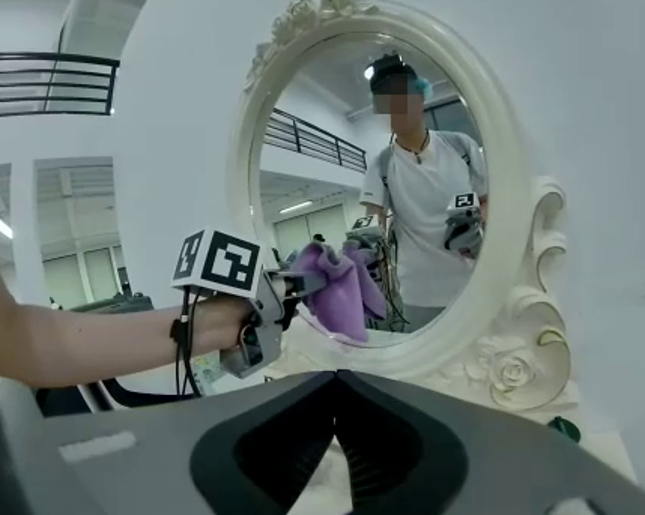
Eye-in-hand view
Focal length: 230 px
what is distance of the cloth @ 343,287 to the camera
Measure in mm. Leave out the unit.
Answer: 339
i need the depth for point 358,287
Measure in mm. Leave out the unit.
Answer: 351
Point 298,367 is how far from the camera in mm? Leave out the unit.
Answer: 476
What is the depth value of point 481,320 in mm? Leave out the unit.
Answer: 245
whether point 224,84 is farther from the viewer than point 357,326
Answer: yes
